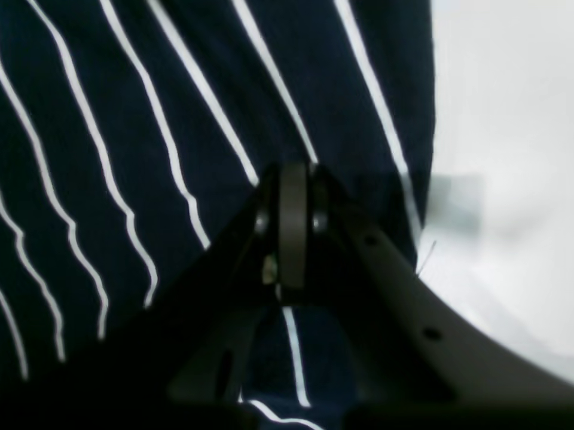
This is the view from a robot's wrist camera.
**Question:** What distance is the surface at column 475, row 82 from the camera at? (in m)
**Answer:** 0.094 m.

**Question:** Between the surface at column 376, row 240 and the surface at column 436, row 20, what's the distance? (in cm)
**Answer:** 6.7 cm.

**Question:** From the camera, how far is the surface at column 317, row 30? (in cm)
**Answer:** 9.5 cm.

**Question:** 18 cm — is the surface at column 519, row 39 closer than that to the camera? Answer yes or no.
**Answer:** Yes.

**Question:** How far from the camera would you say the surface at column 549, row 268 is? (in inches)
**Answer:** 4.1 in.

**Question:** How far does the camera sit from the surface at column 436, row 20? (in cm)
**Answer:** 9.2 cm.

